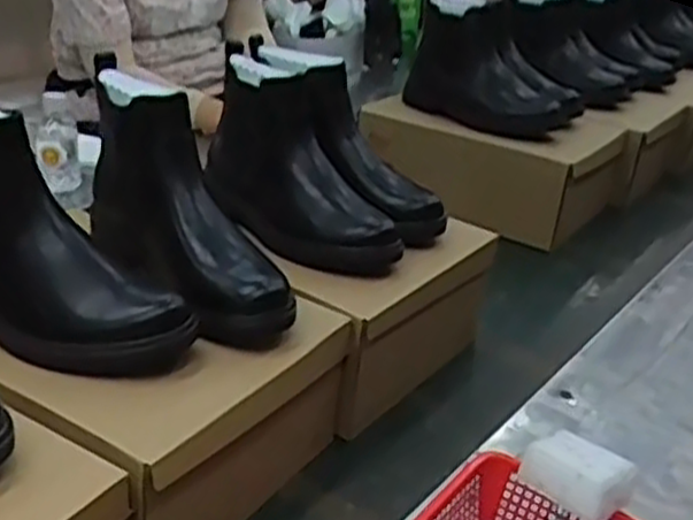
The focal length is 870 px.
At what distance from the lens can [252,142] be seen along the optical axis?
2.816ft

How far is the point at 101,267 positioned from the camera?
0.651 metres

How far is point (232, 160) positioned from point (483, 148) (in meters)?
0.486

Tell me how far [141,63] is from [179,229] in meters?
0.846

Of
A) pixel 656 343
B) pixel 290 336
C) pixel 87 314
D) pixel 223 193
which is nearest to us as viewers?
pixel 87 314

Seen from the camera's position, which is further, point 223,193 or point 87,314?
point 223,193

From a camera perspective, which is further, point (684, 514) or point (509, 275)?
point (509, 275)

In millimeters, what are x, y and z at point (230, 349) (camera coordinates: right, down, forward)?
(-92, 70, 686)

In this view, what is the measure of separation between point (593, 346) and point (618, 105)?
0.489 meters

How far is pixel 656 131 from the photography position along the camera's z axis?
134.5 cm

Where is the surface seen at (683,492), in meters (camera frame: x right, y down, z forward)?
(0.298, 0.206, 0.782)

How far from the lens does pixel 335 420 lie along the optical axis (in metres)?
0.795

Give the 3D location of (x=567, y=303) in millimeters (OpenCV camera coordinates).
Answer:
(277, 54, 1107)

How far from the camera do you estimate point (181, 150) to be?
72.2 cm

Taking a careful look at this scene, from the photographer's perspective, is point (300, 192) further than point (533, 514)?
Yes

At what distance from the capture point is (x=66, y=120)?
117.2 centimetres

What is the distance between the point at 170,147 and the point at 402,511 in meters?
0.361

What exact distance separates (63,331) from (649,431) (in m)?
0.558

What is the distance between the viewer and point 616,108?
4.285 feet

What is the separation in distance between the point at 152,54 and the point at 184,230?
2.839 ft

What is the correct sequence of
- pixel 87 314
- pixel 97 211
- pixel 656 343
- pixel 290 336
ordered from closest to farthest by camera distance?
pixel 87 314, pixel 290 336, pixel 97 211, pixel 656 343

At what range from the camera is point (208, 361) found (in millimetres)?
667

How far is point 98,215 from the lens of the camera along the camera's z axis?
79.2cm
